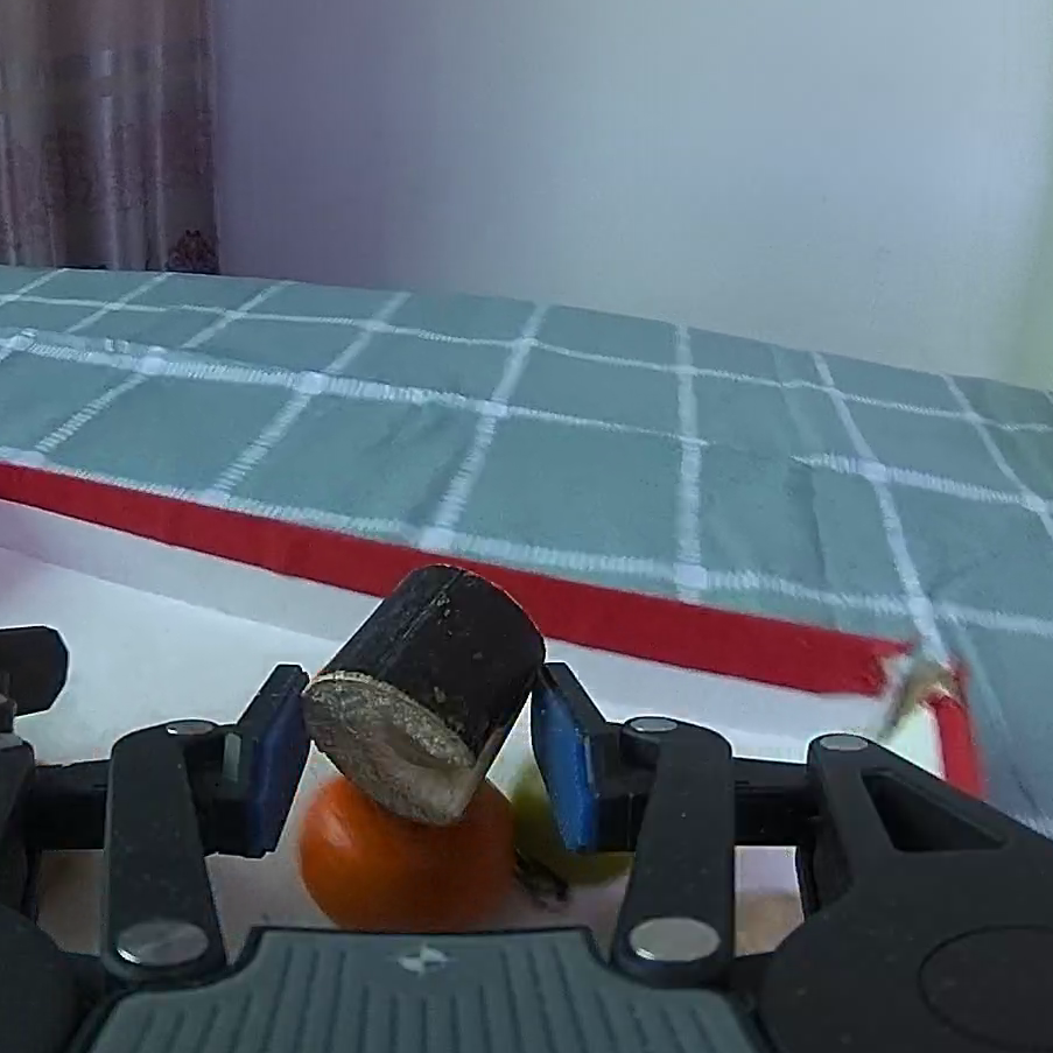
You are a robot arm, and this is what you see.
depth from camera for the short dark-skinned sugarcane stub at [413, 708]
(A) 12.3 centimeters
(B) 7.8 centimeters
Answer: (A)
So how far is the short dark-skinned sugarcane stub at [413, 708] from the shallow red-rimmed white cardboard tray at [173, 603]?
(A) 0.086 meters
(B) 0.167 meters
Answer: (B)
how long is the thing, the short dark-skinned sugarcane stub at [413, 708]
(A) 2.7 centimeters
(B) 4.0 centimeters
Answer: (B)
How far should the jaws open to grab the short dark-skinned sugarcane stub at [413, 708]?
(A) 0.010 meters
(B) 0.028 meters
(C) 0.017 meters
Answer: (B)
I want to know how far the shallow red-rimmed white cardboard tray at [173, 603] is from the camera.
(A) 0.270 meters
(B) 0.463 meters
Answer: (A)
